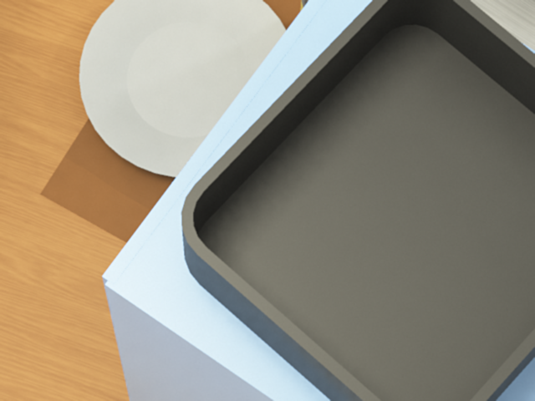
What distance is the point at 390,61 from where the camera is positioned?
1613mm

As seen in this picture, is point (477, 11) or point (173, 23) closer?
point (477, 11)

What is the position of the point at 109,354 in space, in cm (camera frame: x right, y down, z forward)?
(-14.6, 14.2, 205.1)

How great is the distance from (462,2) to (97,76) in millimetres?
642

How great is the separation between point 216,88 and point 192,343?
60.9 centimetres

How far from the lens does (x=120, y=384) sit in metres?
2.043

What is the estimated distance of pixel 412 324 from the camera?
5.101 ft

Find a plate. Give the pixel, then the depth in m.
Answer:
(170,73), 2.130 m

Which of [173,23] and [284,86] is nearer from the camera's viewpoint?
[284,86]

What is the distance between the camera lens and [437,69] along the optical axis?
1.612 m

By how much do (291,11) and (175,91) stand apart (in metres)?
0.139

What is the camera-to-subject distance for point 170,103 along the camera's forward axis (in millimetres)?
2121

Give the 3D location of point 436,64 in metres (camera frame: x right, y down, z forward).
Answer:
(0.122, -0.098, 1.613)

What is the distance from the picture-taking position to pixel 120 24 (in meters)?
2.134

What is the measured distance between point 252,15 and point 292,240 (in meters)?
0.602

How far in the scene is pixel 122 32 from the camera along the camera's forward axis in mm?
2134

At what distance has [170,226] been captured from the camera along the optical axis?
1577mm
